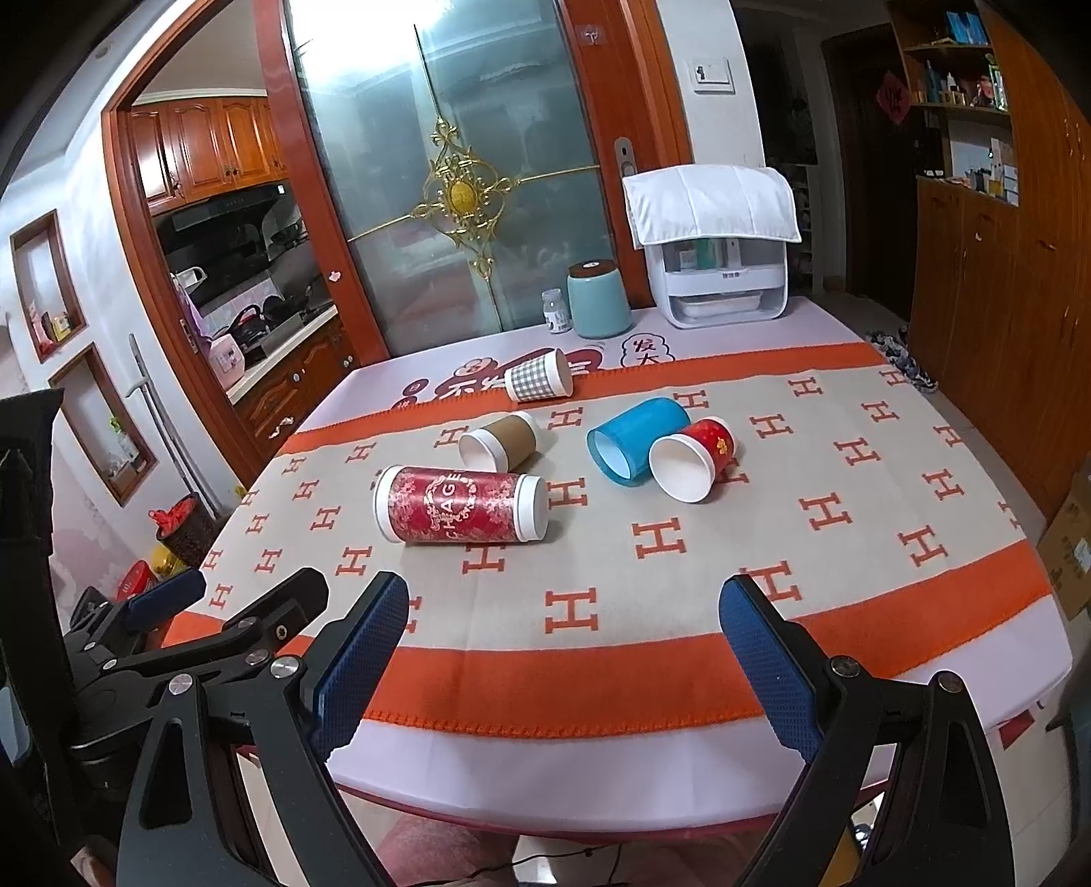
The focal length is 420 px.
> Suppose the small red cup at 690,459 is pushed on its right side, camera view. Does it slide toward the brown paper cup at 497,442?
yes
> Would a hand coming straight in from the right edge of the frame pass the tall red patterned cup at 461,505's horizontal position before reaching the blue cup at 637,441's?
no
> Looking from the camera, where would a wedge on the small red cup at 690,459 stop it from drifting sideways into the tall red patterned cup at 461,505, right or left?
left
